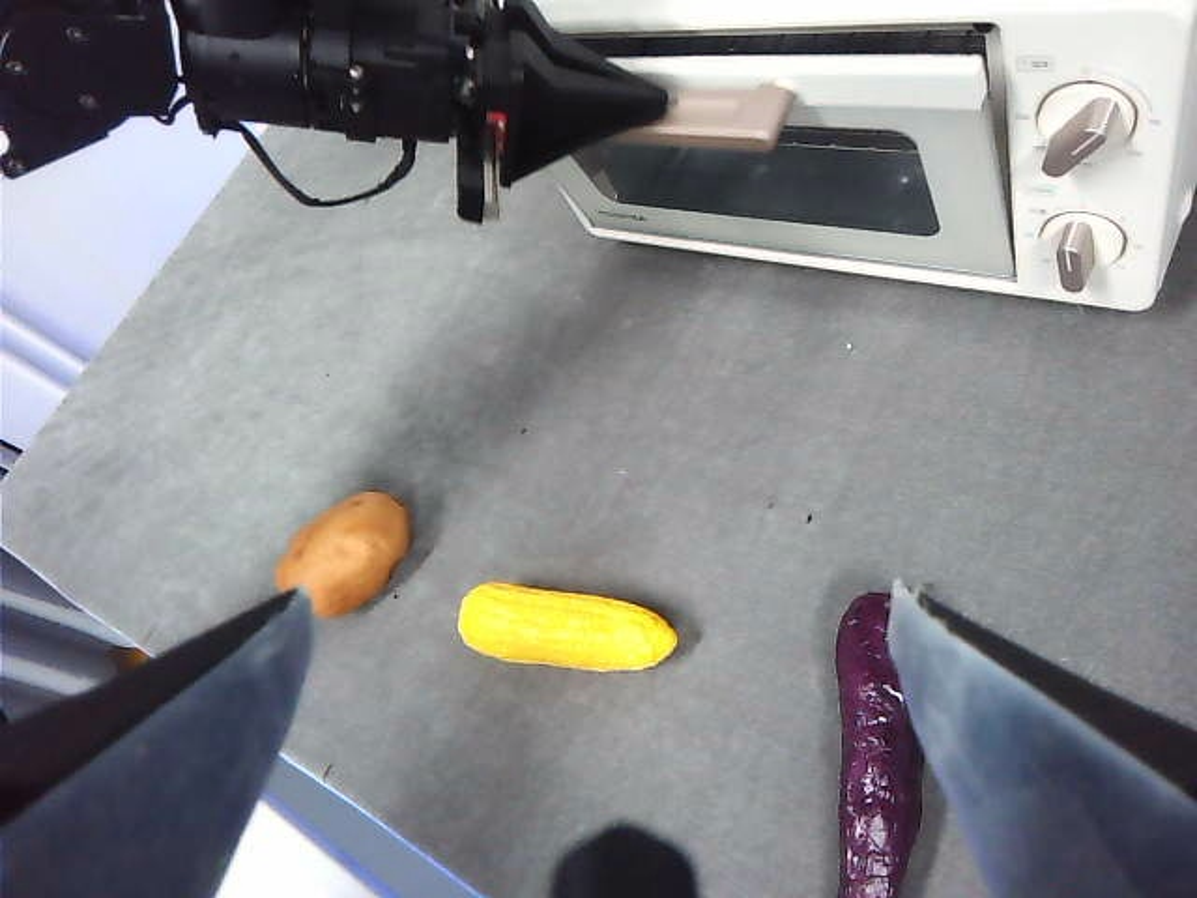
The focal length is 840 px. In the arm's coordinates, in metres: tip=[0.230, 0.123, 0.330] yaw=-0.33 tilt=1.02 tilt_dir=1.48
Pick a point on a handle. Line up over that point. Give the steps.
Handle: pixel (722, 116)
Going straight down, the gripper lands at: (853, 877)
Error right in the image ≈ 0.009 m, ignoring height (the point only appears left of the landing spot because of the viewpoint)
Error up in the image ≈ 0.284 m
Image right, in the arm's axes = (cos(yaw), sin(yaw)) = (cos(-0.33), sin(-0.33)) = (0.946, -0.324)
Image up, in the arm's axes = (-sin(yaw), cos(yaw)) = (0.324, 0.946)
Move = error right × image right + error up × image up = 0.009 × (0.946, -0.324) + 0.284 × (0.324, 0.946) = (0.101, 0.266) m
Target = tip + move = (0.230, 0.123) + (0.101, 0.266) = (0.331, 0.389) m
Distance to move = √(0.101² + 0.266²) = 0.285 m
Lined up before moving (within 0.02 m)? 0.285 ≥ 0.02, so no
